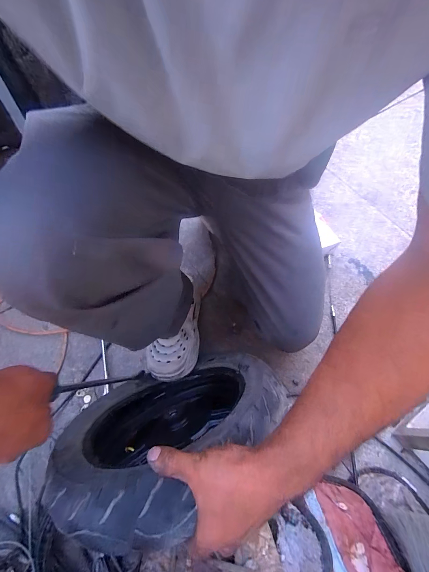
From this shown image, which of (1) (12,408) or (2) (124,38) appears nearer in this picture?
(2) (124,38)

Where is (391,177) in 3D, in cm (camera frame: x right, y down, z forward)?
(62.0, -37.9, 93.8)

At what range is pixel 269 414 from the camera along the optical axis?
1.127ft

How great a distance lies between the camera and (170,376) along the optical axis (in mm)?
544

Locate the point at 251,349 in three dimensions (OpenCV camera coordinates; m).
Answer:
(0.091, 0.156, 0.659)

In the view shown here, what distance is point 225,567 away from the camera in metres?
0.376

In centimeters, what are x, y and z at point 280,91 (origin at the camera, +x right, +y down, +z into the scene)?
(5.2, -15.2, 20.9)

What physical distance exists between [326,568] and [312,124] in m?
0.593

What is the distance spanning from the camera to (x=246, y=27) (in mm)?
183

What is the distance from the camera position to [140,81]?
211 mm

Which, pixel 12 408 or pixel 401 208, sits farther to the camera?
pixel 401 208

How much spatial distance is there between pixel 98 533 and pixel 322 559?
0.356 m

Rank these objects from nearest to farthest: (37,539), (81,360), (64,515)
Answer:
(64,515), (37,539), (81,360)

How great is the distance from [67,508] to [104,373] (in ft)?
1.187

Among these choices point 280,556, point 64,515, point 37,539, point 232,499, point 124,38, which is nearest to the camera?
point 124,38

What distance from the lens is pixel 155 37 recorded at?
19.0 cm

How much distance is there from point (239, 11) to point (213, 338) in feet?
1.949

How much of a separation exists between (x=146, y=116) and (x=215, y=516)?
36.6 cm

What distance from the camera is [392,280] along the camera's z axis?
0.227 meters

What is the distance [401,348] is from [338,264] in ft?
2.092

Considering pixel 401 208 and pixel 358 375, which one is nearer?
pixel 358 375

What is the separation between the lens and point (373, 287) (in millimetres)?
249

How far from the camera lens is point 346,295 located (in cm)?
71.7
